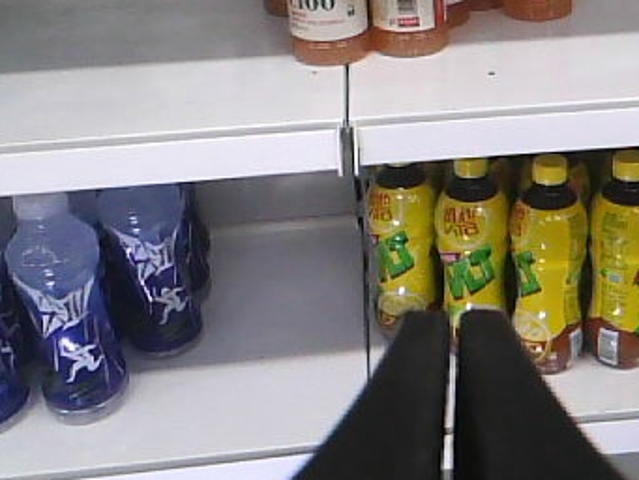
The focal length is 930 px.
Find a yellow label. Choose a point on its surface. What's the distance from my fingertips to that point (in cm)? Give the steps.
Where the fingertips would meet: pixel (454, 379), depth ≈ 12.0 cm
Yellow label: pixel (400, 212), depth ≈ 82.5 cm
Forward = object depth - fingertip depth = 82.5 - 12.0 = 70.5 cm
Right of the fingertips ≈ -4.8 cm
Down from the fingertips ≈ 2.8 cm
Distance = √(forward² + right² + down²) = √(70.5² + (-4.8)² + 2.8²) = 70.7 cm
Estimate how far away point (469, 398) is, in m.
0.096
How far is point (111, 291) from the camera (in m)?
0.839
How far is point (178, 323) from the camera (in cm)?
88.6
